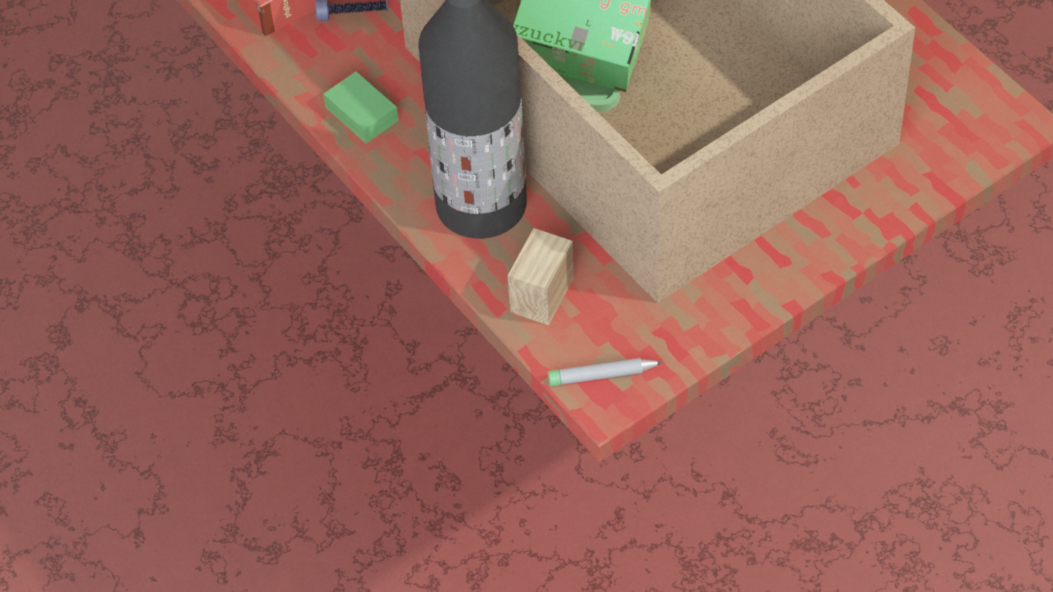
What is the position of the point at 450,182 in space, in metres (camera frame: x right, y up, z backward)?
(-0.070, 0.104, -2.350)

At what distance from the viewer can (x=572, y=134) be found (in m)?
2.31

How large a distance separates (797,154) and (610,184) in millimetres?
179

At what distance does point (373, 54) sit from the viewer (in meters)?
2.54

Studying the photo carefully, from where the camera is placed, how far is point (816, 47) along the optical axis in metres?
2.46

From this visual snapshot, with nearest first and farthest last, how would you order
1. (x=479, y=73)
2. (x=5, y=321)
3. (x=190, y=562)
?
(x=479, y=73) < (x=190, y=562) < (x=5, y=321)

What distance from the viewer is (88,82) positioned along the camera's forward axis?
3368mm

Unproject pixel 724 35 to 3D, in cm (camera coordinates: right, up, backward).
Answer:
(19.7, 26.0, -253.9)

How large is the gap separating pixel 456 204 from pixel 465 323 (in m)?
0.76

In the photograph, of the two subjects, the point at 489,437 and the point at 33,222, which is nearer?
the point at 489,437

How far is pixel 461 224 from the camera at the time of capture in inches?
94.35

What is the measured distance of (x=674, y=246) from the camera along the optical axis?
2.31 metres

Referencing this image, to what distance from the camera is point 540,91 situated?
232.0 centimetres

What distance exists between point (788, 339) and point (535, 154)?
0.77 metres

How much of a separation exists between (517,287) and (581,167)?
0.13 m

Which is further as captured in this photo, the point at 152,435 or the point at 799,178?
the point at 152,435

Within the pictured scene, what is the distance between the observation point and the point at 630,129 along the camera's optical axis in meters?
2.47
